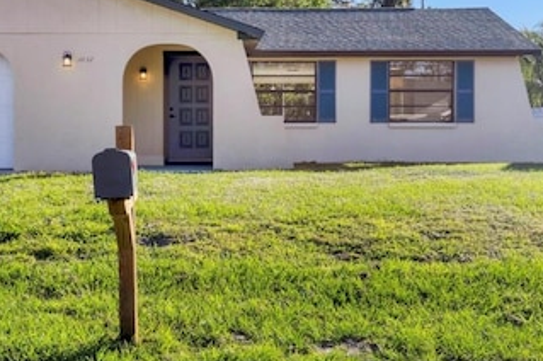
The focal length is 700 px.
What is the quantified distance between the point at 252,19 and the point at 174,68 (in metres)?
3.51

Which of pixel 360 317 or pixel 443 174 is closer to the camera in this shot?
pixel 360 317

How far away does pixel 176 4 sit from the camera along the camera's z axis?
42.0 ft

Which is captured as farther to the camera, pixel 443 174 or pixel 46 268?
pixel 443 174

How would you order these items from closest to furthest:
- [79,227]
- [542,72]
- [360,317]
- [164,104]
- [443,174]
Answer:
1. [360,317]
2. [79,227]
3. [443,174]
4. [164,104]
5. [542,72]

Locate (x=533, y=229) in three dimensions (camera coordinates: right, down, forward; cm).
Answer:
(256, 46, 743)

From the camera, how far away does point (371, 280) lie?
595cm

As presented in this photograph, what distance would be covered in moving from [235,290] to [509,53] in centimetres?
1277

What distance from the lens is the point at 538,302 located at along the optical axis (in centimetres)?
565

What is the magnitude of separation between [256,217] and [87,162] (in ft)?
20.3

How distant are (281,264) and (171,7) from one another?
7.91 m

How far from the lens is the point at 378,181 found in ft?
34.9

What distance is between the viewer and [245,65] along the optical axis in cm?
1340

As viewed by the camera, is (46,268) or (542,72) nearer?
(46,268)

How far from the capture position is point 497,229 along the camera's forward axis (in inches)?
292

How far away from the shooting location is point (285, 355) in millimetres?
4604

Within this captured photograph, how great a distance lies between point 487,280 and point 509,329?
91cm

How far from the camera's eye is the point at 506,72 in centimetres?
1692

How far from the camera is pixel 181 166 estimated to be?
48.0 ft

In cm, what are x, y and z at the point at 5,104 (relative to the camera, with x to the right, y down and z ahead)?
(-504, -142, 1272)

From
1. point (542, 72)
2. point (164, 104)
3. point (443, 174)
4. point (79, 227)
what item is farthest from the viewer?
point (542, 72)

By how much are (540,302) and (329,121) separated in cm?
1108

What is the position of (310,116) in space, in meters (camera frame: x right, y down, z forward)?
(0.89, -1.51, 16.61)
